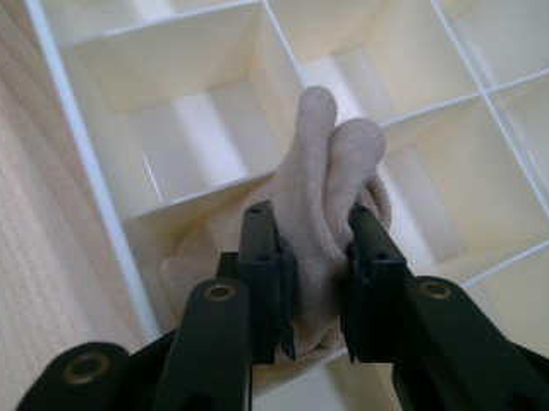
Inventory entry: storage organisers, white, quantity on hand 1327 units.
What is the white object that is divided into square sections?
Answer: A compartmented tray.
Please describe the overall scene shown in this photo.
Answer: A black two-jaw gripper is holding a bunched piece of beige knitted fabric. Beneath it is a white organiser divided into compartments, which rests on a surface with a light wood grain.
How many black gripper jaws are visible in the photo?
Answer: Two gripper jaws.
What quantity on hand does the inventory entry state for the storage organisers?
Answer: 1327 units.
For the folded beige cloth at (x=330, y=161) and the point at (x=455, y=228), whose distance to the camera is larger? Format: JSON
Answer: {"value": "point at (x=455, y=228)"}
